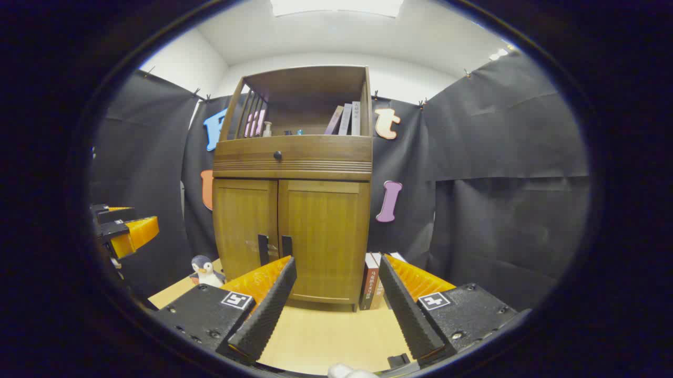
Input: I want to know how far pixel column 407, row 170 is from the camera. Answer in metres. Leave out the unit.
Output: 1.076
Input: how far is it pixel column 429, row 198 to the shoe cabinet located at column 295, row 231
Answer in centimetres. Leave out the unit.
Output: 98.7
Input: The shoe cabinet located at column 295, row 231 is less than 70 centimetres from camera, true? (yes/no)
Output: Yes
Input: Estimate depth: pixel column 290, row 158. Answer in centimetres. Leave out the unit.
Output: 48.3
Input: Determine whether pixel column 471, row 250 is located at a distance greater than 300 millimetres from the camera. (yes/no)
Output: Yes
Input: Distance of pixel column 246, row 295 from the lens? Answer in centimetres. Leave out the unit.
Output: 7.0
